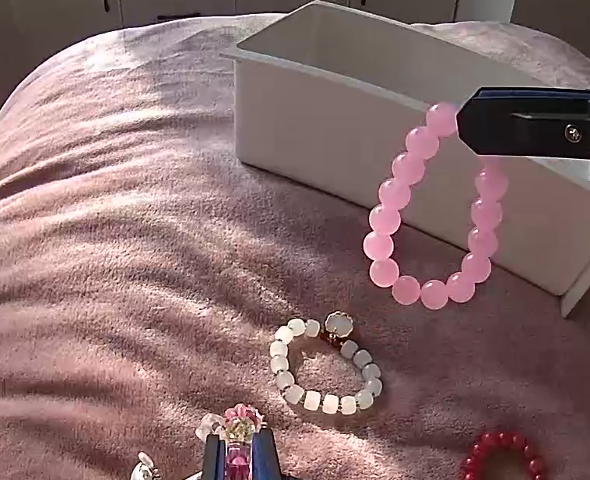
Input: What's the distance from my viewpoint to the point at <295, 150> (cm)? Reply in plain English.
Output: The point at <295, 150> sits about 35.3 cm away.
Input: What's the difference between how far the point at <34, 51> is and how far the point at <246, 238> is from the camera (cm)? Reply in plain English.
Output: Looks like 100.9 cm.
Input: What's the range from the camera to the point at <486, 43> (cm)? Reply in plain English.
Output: Close to 58.5 cm.
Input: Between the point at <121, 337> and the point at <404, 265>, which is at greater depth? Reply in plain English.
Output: The farther one is the point at <404, 265>.
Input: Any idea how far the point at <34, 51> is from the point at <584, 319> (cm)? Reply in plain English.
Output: 163.0 cm or so.
